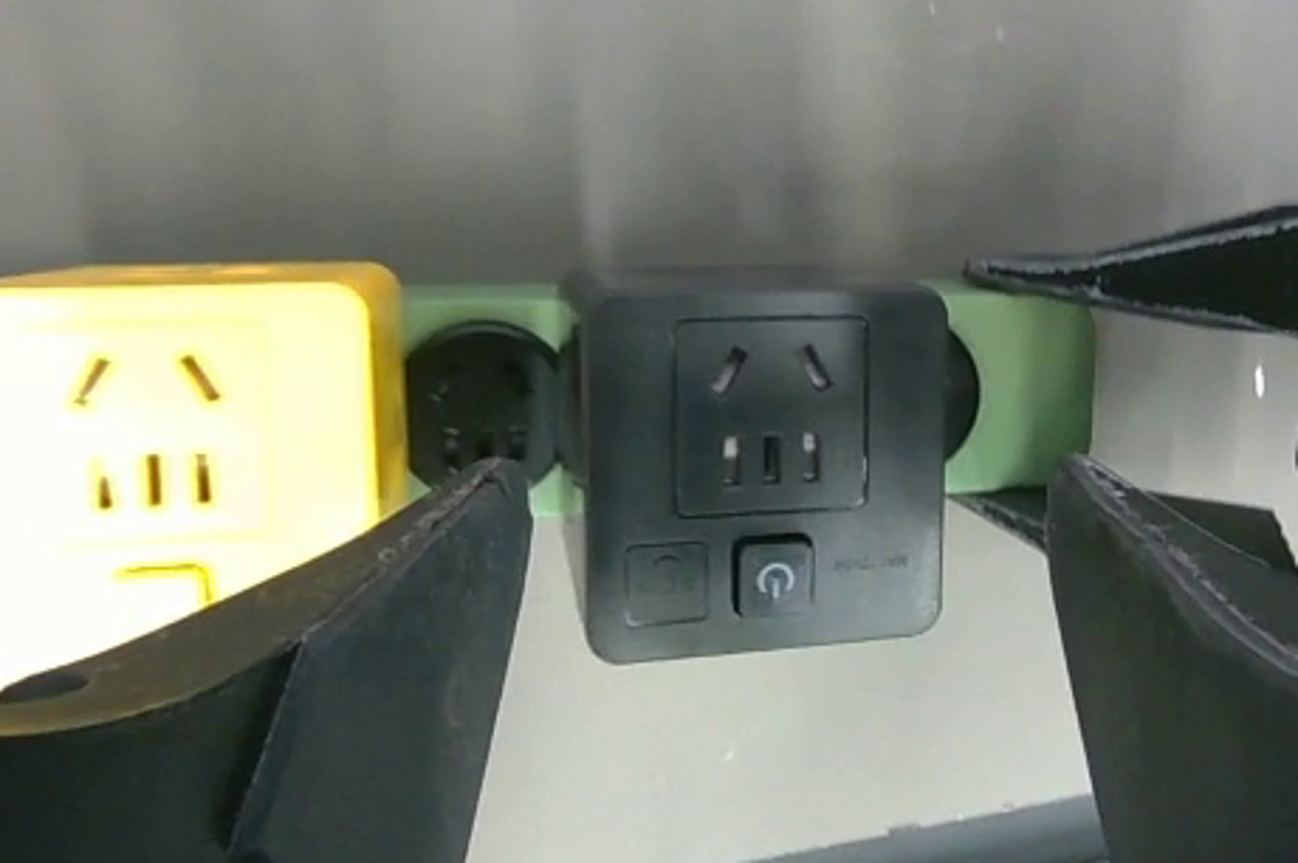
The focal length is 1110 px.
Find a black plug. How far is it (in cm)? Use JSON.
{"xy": [757, 455], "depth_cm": 17.4}
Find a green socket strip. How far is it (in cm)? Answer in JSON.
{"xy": [1028, 342], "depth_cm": 25.1}
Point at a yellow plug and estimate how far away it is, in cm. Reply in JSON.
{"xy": [136, 441], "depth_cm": 15.5}
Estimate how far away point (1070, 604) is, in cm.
13.6
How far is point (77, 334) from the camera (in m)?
0.152
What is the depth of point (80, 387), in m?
0.153
